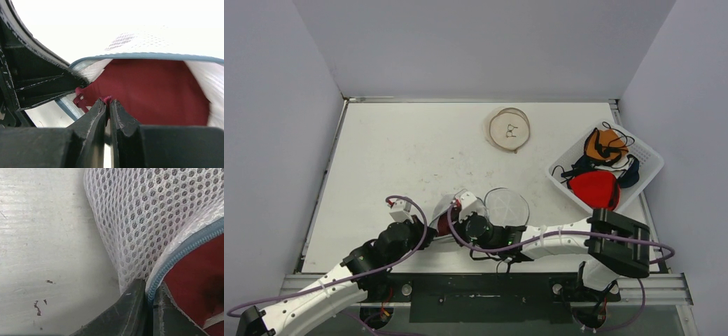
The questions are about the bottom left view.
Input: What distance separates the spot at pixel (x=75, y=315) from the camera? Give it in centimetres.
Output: ~18.2 cm.
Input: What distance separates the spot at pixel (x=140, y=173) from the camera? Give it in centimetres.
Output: ~13.9 cm.
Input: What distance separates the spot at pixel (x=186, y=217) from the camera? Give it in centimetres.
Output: ~12.7 cm.
